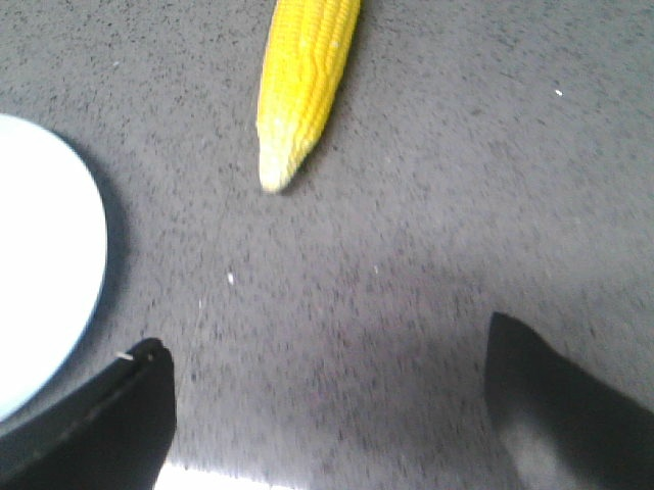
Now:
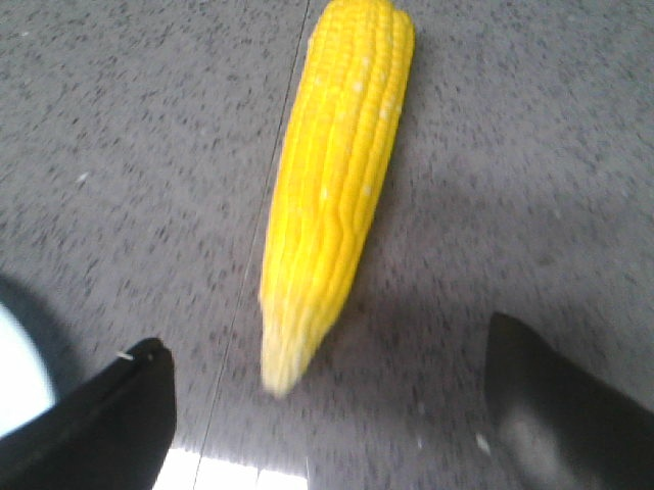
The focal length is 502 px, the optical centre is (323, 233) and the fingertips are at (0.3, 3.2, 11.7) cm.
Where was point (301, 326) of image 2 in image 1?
[289, 137]
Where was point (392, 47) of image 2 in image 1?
out of view
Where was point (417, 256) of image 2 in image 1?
[378, 112]
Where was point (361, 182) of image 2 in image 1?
[331, 37]
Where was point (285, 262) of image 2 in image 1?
[275, 91]
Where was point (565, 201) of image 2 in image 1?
[491, 71]
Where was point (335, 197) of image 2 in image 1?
[311, 44]
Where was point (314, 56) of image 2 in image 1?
out of view
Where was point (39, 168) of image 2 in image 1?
[82, 58]
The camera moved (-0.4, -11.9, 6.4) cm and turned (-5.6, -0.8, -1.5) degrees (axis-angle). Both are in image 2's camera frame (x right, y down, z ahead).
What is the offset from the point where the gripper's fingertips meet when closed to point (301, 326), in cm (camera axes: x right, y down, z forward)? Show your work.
Same point in image 1: (289, 137)
Lens distortion: small
Without the rotation = (289, 137) rotated by (5.6, 0.8, 1.5) degrees = (299, 84)
Disparity in y = 84 - 326 = -242 px
Pixels from centre = 84 - 233 = -149 px
Depth = (focal length · move down - pixels from centre · move ahead) / disparity = (502 · (-11.9) - (-149) · 6.4) / (-242) = (-5973.8 - (-953.6)) / (-242) = -5020.2 / (-242) = 20.7 cm
Right of the camera = (x - centre x) · depth / focal length = (301 - 323) · 20.7 / 502 = -0.9 cm
Down from the camera = (y - centre y) · depth / focal length = (326 - 233) · 20.7 / 502 = 3.8 cm
From the fingertips = (right, down, depth) - fingertips = (-0.9, 3.8, 20.7) - (0.3, 3.2, 11.7) = (-1.2, 0.6, 9.0) cm
Between the fingers? no
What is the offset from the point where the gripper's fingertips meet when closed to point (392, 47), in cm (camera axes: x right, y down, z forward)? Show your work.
Same point in image 1: out of view, so can't triangulate
Estimated depth ≈ 23.2 cm
Right of the camera = (x - centre x) · depth / focal length = (392 - 323) · 23.2 / 502 = 3.2 cm
Down from the camera = (y - centre y) · depth / focal length = (47 - 233) · 23.2 / 502 = -8.6 cm
From the fingertips = (right, down, depth) - fingertips = (3.2, -8.6, 23.2) - (0.3, 3.2, 11.7) = (2.9, -11.8, 11.5) cm
Between the fingers? no
